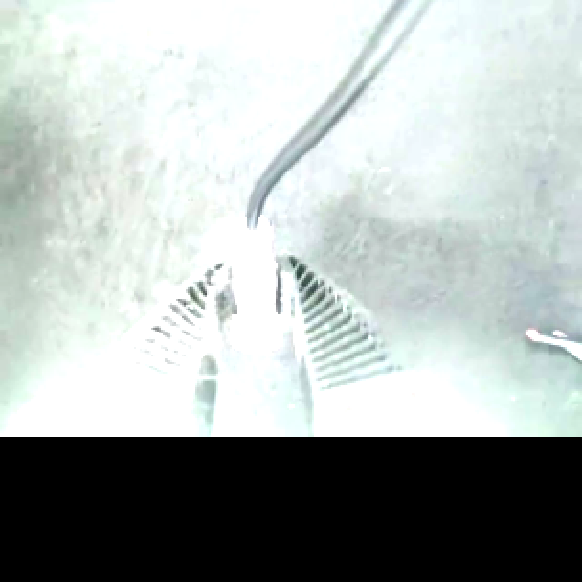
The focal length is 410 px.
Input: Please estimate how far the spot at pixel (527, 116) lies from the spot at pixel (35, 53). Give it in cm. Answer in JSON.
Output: {"value_cm": 20.1}
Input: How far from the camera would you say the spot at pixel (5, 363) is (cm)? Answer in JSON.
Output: {"value_cm": 16.4}
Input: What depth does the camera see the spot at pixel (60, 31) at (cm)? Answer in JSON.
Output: {"value_cm": 16.3}
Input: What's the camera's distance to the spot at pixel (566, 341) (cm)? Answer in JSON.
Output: {"value_cm": 17.2}
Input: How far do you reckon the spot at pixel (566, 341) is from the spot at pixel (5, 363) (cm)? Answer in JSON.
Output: {"value_cm": 23.0}
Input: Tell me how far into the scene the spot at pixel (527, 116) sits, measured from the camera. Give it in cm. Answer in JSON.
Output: {"value_cm": 17.1}
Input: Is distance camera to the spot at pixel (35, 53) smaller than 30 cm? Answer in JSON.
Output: {"value": true}
